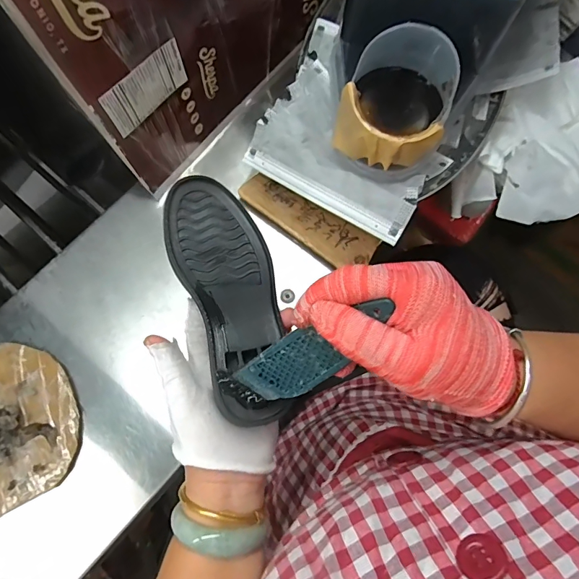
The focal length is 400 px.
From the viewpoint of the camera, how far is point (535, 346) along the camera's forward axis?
248 mm

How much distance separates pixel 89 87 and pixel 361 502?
0.342 m

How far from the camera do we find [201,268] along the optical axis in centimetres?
32.0

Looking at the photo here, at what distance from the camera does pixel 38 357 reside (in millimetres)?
391

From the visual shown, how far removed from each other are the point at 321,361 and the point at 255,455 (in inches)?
3.85

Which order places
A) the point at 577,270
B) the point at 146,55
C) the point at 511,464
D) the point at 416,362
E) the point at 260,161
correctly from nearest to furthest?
the point at 416,362
the point at 511,464
the point at 146,55
the point at 260,161
the point at 577,270

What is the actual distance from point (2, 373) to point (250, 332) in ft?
0.865

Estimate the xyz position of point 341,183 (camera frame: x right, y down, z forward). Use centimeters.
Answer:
(4.7, -9.8, 37.1)

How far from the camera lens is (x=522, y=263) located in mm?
1151

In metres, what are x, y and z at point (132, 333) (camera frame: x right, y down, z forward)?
(-0.156, 0.043, 0.401)

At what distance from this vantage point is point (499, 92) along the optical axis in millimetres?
408

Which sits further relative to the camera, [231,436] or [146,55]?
[146,55]

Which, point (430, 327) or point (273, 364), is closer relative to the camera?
point (430, 327)

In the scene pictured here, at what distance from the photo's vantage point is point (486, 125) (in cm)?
40.2

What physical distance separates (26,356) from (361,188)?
35.6 cm

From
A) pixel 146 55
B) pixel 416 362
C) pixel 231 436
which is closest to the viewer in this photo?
pixel 416 362

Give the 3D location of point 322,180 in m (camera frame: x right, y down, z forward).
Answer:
(0.030, -0.101, 0.374)

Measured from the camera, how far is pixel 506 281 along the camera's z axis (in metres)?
1.243

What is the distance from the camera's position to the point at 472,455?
260mm

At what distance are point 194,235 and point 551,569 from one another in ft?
0.998

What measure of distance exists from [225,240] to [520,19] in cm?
36.3

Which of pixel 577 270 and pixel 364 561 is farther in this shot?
pixel 577 270

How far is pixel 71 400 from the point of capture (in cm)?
38.3
